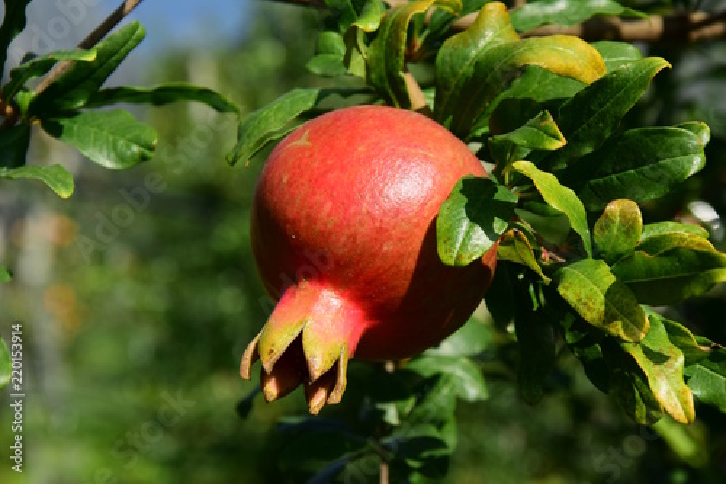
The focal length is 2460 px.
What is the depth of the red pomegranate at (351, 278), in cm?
75.6
